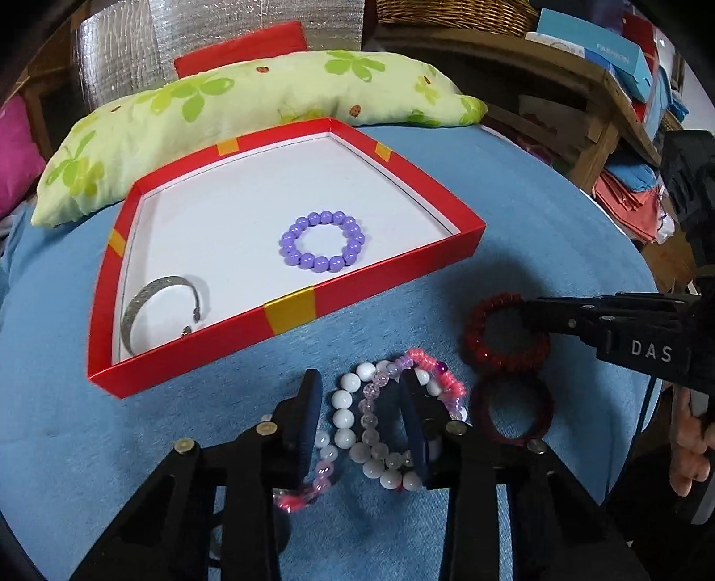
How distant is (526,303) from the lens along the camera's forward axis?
0.490 ft

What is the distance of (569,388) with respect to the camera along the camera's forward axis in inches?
5.15

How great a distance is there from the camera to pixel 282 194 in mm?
221

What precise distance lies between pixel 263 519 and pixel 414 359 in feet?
0.344

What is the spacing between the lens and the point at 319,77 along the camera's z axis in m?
0.269

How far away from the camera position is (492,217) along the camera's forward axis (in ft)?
0.742

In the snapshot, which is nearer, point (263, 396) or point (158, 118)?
point (263, 396)

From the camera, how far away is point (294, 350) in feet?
0.463

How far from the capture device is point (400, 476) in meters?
0.103

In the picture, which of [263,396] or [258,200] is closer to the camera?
[263,396]

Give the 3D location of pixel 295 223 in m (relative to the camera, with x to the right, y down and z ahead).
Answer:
(-0.044, -0.060, 0.187)

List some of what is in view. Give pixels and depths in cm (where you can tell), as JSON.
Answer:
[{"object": "red bead bracelet", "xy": [505, 333]}, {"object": "silver bangle", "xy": [156, 308]}, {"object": "red box lid", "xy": [291, 308], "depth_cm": 13.1}, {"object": "green flowered pillow", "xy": [223, 116], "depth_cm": 25.4}, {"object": "purple bead bracelet", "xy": [322, 241]}]

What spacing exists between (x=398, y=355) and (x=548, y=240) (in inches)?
7.93

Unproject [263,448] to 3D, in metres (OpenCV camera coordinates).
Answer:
(-0.028, 0.042, 0.070)

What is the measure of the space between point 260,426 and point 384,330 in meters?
0.089

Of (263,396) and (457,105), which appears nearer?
(263,396)

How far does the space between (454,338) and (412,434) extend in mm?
77

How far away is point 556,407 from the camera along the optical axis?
12.5 cm
